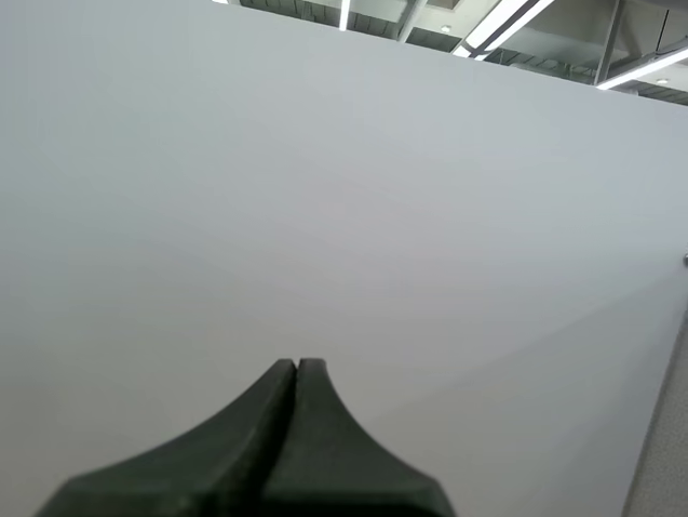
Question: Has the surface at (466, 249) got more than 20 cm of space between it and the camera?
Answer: Yes.

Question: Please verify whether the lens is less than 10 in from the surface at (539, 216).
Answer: No.

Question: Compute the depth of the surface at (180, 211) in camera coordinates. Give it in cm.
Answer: ~43.2 cm.

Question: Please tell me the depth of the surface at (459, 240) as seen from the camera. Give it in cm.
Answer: ~44.9 cm.

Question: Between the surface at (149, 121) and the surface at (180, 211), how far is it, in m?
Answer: ~0.093 m.

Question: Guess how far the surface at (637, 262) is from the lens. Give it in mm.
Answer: ~462 mm.

